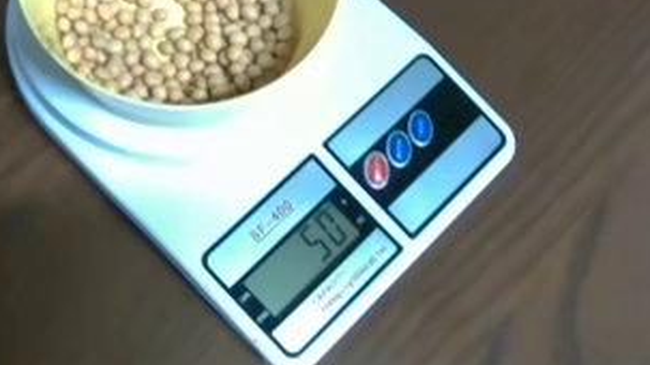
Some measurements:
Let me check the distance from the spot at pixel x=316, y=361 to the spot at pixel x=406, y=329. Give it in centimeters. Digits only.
4.2
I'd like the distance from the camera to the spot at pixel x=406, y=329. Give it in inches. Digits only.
12.0
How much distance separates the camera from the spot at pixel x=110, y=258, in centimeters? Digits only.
28.4
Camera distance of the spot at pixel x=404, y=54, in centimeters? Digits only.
32.8
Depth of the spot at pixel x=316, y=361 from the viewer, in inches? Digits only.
11.4
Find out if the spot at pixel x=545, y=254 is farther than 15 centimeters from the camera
yes
